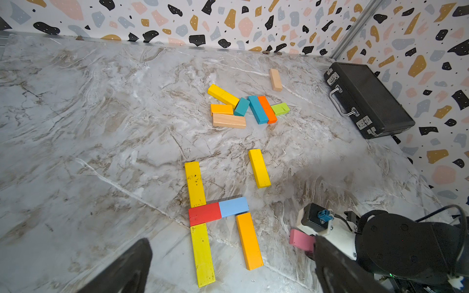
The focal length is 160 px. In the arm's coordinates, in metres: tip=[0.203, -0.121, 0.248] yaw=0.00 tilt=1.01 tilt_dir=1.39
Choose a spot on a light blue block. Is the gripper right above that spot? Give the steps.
Light blue block: pixel (232, 206)
Spot straight below the gripper: (196, 250)
Gap right in the image ≈ 0.063 m
Gap up in the image ≈ 0.072 m
Image right, in the arm's axes = (cos(yaw), sin(yaw)) = (cos(0.00), sin(0.00)) = (1.000, 0.000)
Image up, in the arm's axes = (-sin(yaw), cos(yaw)) = (0.000, 1.000)
Move = gap right × image right + gap up × image up = 0.063 × (1.000, 0.000) + 0.072 × (0.000, 1.000) = (0.063, 0.072) m
New position = tip + move = (0.203, -0.121) + (0.063, 0.072) = (0.266, -0.049) m
Distance to move = √(0.063² + 0.072²) = 0.096 m
Lined up (within 0.02 m)? 0.096 ≥ 0.02, so no
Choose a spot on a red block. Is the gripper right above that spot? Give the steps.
Red block: pixel (202, 214)
Spot straight below the gripper: (196, 250)
Gap right in the image ≈ 0.006 m
Gap up in the image ≈ 0.057 m
Image right, in the arm's axes = (cos(yaw), sin(yaw)) = (cos(0.00), sin(0.00)) = (1.000, 0.000)
Image up, in the arm's axes = (-sin(yaw), cos(yaw)) = (0.000, 1.000)
Move = gap right × image right + gap up × image up = 0.006 × (1.000, 0.000) + 0.057 × (0.000, 1.000) = (0.006, 0.057) m
New position = tip + move = (0.203, -0.121) + (0.006, 0.057) = (0.209, -0.064) m
Distance to move = √(0.006² + 0.057²) = 0.057 m
Lined up (within 0.02 m)? 0.057 ≥ 0.02, so no
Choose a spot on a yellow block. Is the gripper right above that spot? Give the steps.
Yellow block: pixel (251, 250)
Spot straight below the gripper: (196, 250)
Gap right in the image ≈ 0.101 m
Gap up in the image ≈ -0.001 m
Image right, in the arm's axes = (cos(yaw), sin(yaw)) = (cos(0.00), sin(0.00)) = (1.000, 0.000)
Image up, in the arm's axes = (-sin(yaw), cos(yaw)) = (0.000, 1.000)
Move = gap right × image right + gap up × image up = 0.101 × (1.000, 0.000) + (-0.001) × (0.000, 1.000) = (0.101, -0.001) m
New position = tip + move = (0.203, -0.121) + (0.101, -0.001) = (0.304, -0.122) m
Distance to move = √(0.101² + (-0.001)²) = 0.101 m
Lined up (within 0.02 m)? 0.101 ≥ 0.02, so no
